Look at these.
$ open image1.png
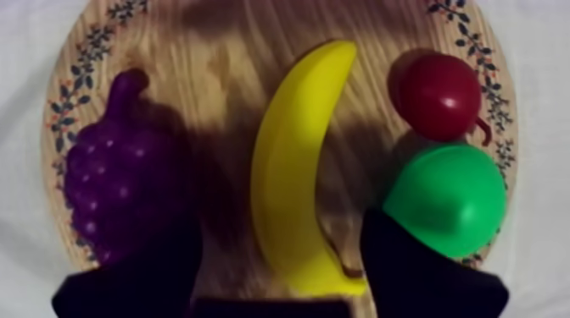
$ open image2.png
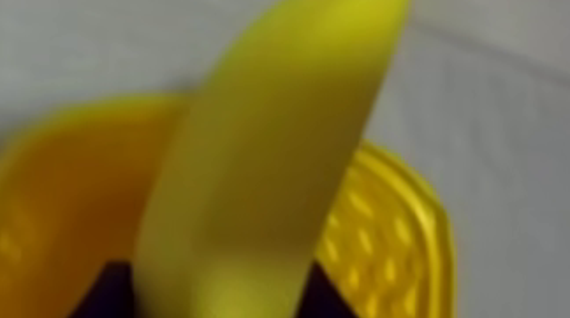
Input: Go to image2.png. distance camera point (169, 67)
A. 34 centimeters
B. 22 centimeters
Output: A
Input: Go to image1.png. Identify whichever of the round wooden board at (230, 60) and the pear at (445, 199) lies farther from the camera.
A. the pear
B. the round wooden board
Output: B
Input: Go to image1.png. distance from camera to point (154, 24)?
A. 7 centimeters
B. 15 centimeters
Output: B
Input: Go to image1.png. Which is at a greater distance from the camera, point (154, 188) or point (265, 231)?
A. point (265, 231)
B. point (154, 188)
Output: A
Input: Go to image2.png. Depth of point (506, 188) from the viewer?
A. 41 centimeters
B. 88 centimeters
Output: A
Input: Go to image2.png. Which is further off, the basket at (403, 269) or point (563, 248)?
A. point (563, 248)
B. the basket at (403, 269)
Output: A
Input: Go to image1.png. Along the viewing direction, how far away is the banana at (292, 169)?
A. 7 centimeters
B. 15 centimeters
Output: B
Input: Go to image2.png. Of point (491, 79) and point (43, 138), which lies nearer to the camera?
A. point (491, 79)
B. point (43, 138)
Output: B
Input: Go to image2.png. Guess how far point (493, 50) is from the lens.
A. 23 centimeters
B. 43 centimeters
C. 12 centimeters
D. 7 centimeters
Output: B
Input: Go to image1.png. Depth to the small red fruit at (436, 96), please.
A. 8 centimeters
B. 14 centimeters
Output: B
